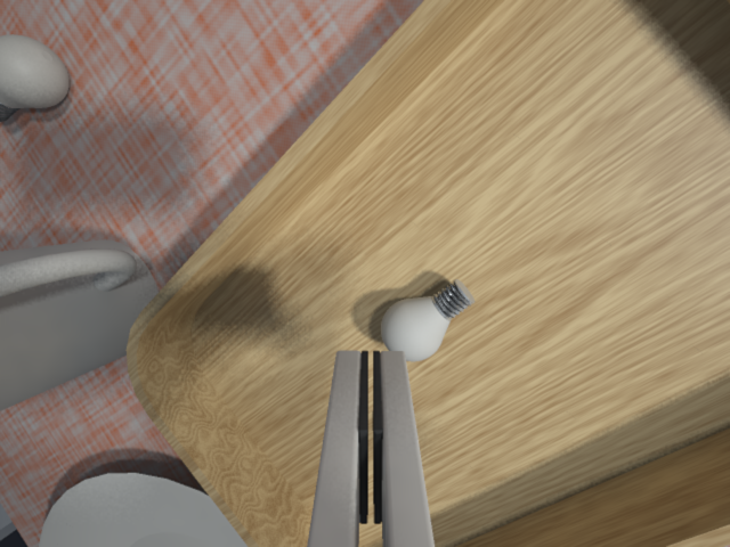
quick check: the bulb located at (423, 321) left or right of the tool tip Right.
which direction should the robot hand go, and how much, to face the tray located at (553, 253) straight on 2.8 inches right and 0.6 inches up.
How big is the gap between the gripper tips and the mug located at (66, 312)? 6.0 inches.
